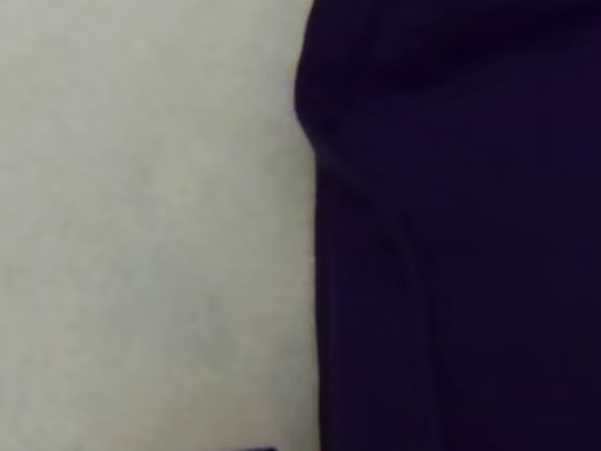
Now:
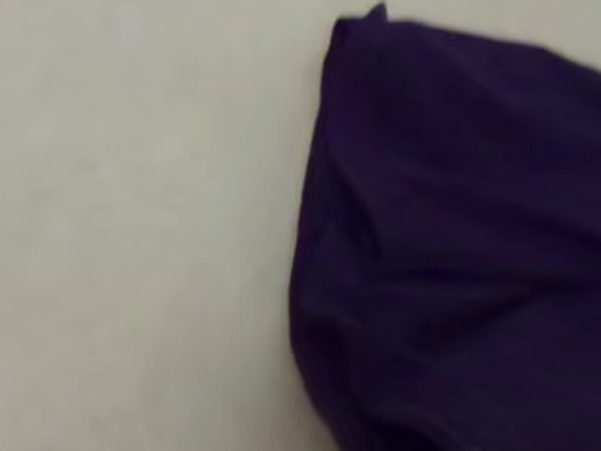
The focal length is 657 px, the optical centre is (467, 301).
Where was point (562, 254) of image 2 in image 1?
out of view
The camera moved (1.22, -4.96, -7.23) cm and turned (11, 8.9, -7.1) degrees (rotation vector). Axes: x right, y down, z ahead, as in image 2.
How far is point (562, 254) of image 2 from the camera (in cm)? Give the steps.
In image 1: out of view, so can't triangulate
Estimated depth ≈ 27.7 cm
